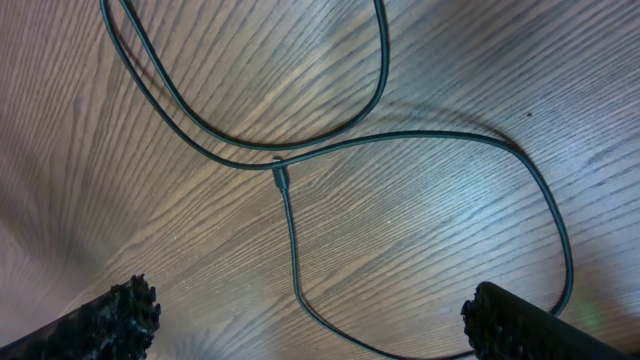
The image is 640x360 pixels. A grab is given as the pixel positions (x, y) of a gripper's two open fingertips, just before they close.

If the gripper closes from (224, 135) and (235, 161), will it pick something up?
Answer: No

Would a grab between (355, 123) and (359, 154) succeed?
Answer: Yes

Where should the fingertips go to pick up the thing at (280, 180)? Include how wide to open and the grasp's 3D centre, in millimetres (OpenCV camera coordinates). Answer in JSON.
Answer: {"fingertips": [[326, 131], [332, 160]], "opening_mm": 24, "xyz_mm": [9, -24, 245]}

